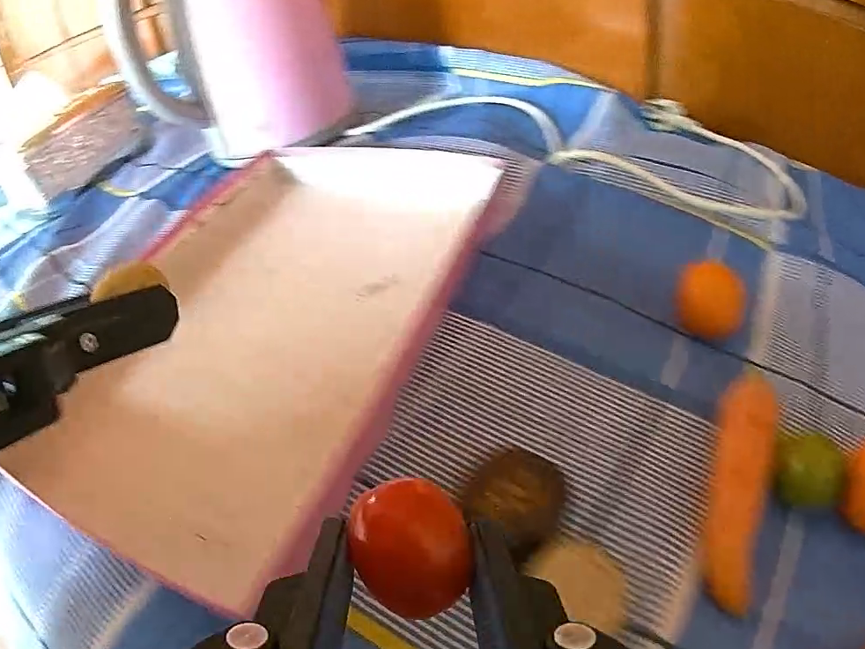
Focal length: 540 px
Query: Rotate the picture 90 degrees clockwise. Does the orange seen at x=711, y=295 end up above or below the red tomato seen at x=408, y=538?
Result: Below
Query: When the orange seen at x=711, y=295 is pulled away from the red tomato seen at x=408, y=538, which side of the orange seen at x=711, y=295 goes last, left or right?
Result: Left
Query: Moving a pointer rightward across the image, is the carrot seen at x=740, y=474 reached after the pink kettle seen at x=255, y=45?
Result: Yes
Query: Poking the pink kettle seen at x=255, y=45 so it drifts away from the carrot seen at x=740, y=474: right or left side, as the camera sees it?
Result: Right
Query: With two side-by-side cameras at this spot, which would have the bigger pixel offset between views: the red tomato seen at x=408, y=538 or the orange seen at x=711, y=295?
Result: The red tomato
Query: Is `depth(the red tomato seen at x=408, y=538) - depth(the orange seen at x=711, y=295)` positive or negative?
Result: Negative
